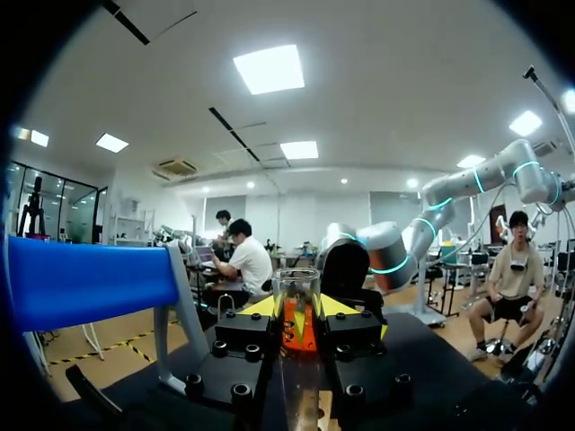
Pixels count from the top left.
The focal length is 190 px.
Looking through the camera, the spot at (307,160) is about 3.66 m away.
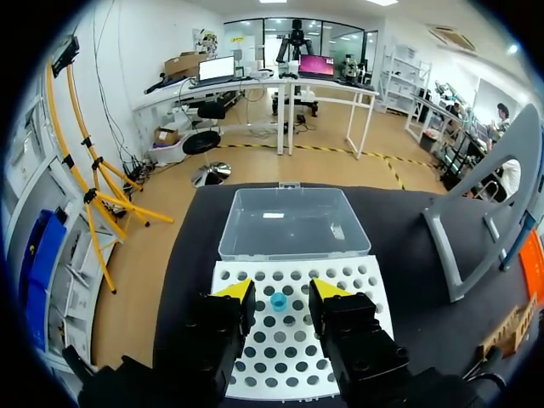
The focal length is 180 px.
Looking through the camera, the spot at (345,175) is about 1.52 m away.
